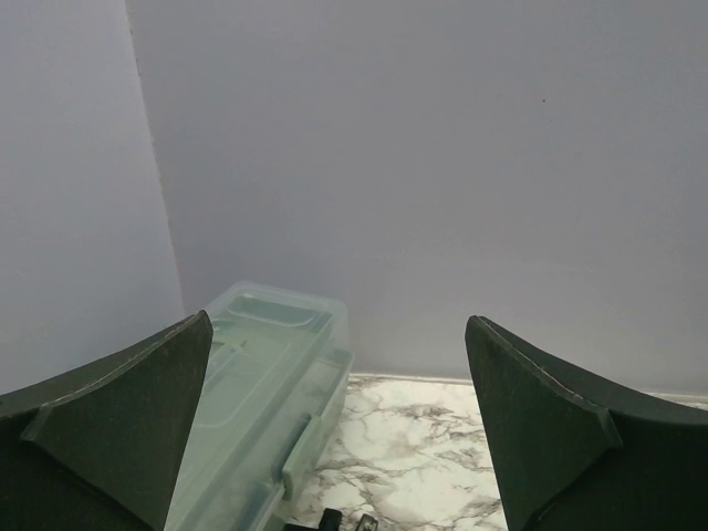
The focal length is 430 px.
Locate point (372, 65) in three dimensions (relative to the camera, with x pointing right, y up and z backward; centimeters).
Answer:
(2.0, 28.2, -59.2)

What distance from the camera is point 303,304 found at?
644 mm

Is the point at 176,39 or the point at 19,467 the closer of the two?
the point at 19,467

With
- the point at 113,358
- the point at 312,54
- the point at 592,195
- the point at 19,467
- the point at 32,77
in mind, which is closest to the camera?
the point at 19,467

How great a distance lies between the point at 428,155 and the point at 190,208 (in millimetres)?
389

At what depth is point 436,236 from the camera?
0.698m

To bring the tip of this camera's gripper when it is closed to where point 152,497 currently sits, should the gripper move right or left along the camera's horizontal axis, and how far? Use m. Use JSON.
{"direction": "left", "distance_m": 0.044}

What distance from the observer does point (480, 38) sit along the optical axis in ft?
1.860

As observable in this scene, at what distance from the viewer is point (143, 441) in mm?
102

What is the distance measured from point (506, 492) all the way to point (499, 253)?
62.7 centimetres

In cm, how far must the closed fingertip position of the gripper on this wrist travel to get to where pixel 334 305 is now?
49.7

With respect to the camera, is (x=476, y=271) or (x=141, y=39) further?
(x=476, y=271)

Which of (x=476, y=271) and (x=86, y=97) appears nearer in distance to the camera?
(x=86, y=97)

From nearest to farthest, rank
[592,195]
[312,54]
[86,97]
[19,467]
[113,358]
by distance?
[19,467] → [113,358] → [86,97] → [312,54] → [592,195]

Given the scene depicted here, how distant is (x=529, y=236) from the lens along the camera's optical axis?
0.686m

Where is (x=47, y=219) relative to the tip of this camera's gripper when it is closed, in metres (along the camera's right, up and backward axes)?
(-0.325, 0.074, -0.309)

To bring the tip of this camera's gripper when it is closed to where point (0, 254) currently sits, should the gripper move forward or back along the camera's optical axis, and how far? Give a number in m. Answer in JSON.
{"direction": "forward", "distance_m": 0.255}

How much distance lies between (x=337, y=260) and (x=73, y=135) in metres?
0.402

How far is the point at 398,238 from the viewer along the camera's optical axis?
705mm

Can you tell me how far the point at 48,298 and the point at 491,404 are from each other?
50.4cm

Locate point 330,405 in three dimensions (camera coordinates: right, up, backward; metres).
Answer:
(-0.038, -0.185, -0.596)

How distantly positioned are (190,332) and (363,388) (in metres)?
0.684

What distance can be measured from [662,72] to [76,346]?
0.819 m

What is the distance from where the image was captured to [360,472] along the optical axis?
24.64 inches

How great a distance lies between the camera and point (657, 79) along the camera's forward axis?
1.875 ft

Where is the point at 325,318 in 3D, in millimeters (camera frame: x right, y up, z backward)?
(-46, -67, -625)

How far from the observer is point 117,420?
3.57 inches
